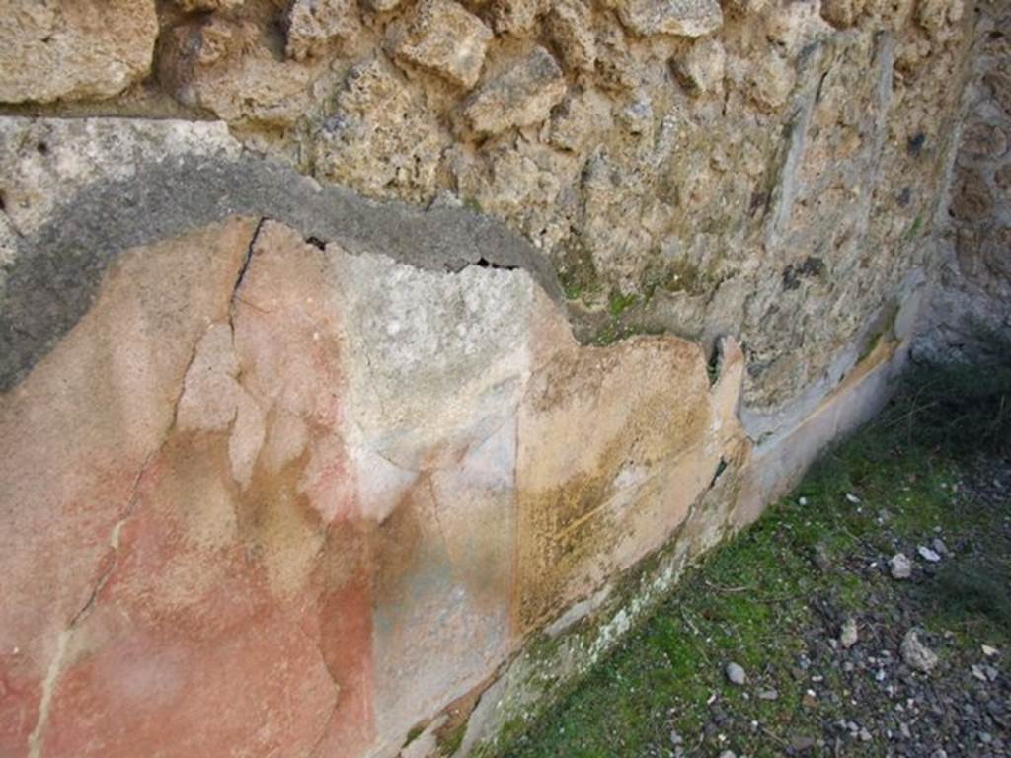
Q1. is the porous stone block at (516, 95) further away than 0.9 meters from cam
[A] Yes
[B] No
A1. A

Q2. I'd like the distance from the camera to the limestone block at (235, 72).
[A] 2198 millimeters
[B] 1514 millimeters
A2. B

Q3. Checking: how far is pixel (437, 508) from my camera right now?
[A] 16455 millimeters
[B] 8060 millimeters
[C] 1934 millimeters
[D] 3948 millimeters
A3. C

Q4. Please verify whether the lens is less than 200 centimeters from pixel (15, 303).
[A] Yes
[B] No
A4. A

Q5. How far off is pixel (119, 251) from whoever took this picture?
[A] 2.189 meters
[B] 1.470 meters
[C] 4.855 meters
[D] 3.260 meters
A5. B

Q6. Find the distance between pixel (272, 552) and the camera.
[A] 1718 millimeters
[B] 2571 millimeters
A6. A

